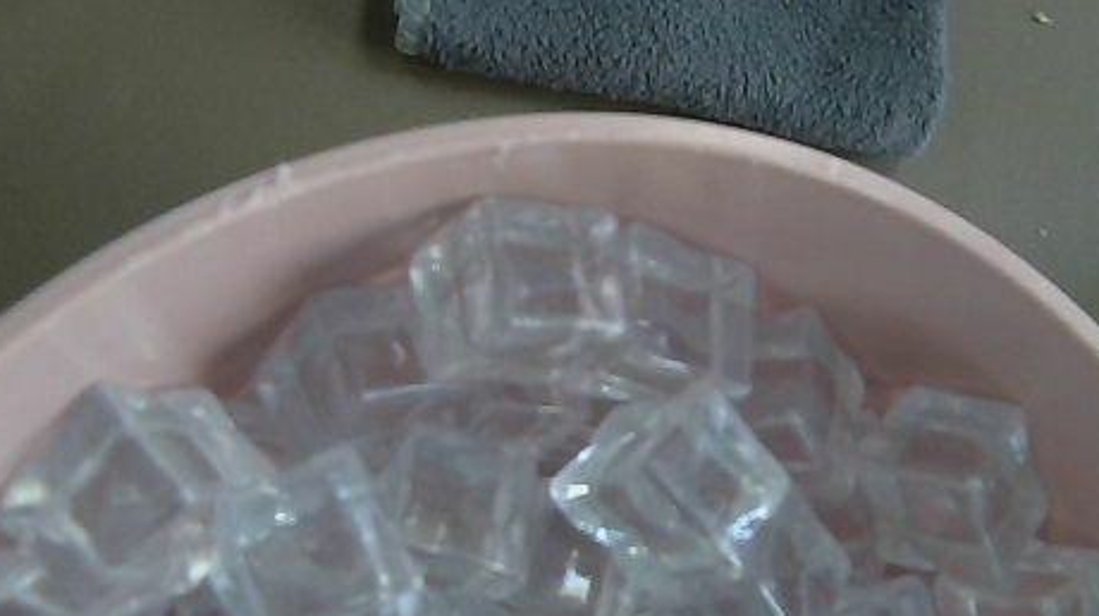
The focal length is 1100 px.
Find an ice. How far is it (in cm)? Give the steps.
Location: (314, 576)
Opposite edges: (230, 614), (400, 543)
Size in the image = √((400 - 230)² + (614 - 543)²) = 184 px
Physical size ≈ 2.3 cm
Depth = focal length × physical size / size in the image = 1100 × 2.3 / 184 = 13.8 cm
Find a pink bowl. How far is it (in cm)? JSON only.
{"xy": [925, 297], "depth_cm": 16.5}
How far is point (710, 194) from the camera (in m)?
0.15
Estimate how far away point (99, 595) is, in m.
0.14
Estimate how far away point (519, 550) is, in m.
0.16
